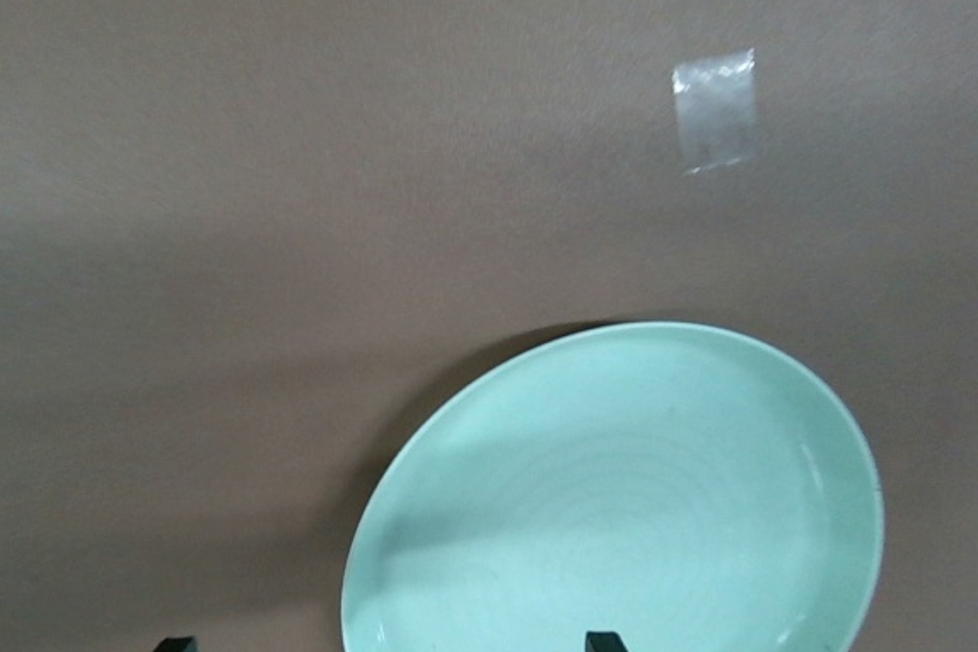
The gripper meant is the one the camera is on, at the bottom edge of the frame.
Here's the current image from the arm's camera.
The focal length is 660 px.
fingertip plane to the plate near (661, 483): 0.068 m
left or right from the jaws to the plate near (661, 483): right
